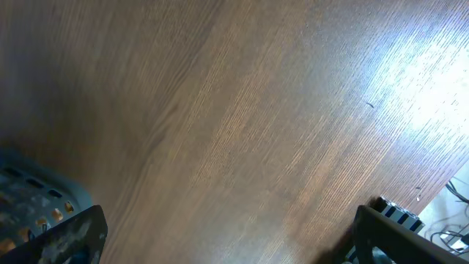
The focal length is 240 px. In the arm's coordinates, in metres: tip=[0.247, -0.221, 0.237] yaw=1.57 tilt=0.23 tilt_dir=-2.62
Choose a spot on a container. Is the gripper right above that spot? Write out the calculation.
Container: pixel (33, 186)
Spot straight below the gripper: (254, 116)
Gap right in the picture: about -0.314 m
Gap up in the picture: about -0.101 m
Picture right, in the arm's axes = (cos(yaw), sin(yaw)) = (cos(1.57), sin(1.57)) = (0.001, 1.000)
Picture up, in the arm's axes = (-sin(yaw), cos(yaw)) = (-1.000, 0.001)
Move = gap right * picture right + gap up * picture up = -0.314 * (0.001, 1.000) + (-0.101) * (-1.000, 0.001) = (0.101, -0.314) m
New position = tip + move = (0.247, -0.221) + (0.101, -0.314) = (0.348, -0.535) m
Distance to move = sqrt(0.101^2 + (-0.314)^2) = 0.330 m
Lined up (within 0.02 m)? 0.330 >= 0.02, so no
